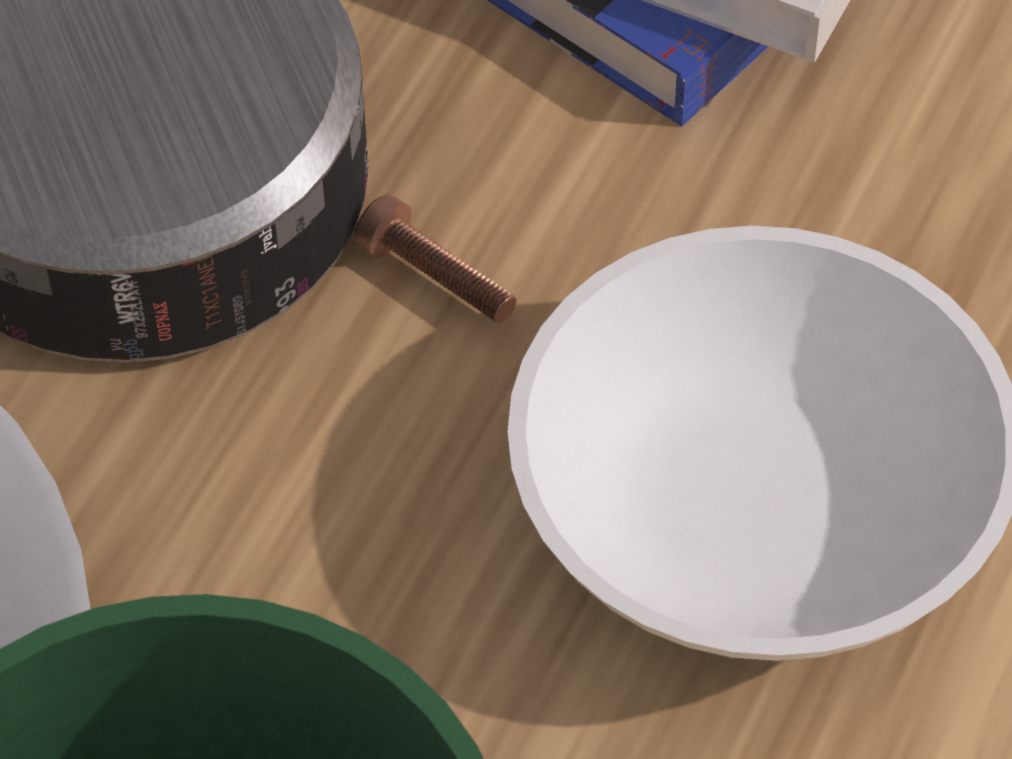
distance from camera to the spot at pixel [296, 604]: 506mm
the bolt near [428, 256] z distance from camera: 538mm
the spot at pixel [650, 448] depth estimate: 518mm
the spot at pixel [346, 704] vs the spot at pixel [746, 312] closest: the spot at pixel [346, 704]
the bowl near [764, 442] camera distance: 519mm
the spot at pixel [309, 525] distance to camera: 515mm
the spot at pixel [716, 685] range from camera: 496mm
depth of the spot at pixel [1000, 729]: 491mm
